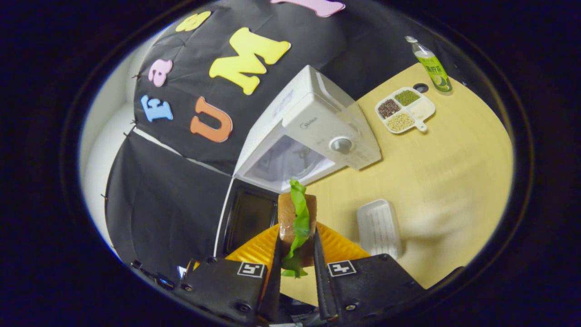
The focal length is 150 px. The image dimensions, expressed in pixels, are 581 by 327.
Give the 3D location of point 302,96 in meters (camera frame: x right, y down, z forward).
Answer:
(0.015, -0.135, 0.222)

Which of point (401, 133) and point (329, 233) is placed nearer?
point (329, 233)

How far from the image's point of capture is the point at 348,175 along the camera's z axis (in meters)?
0.394

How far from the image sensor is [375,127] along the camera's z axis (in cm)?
37.2

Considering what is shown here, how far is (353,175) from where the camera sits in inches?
14.99

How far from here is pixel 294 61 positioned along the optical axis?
456mm

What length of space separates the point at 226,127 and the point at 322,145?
2.364 ft

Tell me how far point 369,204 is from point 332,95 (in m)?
0.260

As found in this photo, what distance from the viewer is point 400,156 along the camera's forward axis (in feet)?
0.895

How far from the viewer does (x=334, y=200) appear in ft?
1.288

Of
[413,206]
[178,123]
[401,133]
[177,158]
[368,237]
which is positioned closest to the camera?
[413,206]

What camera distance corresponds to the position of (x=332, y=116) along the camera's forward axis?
22.0cm

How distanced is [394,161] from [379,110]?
0.673 feet

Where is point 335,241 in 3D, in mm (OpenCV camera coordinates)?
(34, 68, 100)

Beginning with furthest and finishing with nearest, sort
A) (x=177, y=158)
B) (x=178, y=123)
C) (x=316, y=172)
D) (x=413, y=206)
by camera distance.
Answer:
(x=177, y=158), (x=178, y=123), (x=316, y=172), (x=413, y=206)

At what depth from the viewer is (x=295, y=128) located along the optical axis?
0.251 m

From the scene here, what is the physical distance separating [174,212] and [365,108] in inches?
57.80

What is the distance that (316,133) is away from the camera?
257 millimetres

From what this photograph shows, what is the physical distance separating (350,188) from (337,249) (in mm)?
308

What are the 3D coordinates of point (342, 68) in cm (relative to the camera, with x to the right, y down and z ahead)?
(21.1, -47.1, 45.3)

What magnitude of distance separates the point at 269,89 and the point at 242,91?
14.2 centimetres

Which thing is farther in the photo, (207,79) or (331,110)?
(207,79)

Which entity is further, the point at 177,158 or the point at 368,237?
the point at 177,158
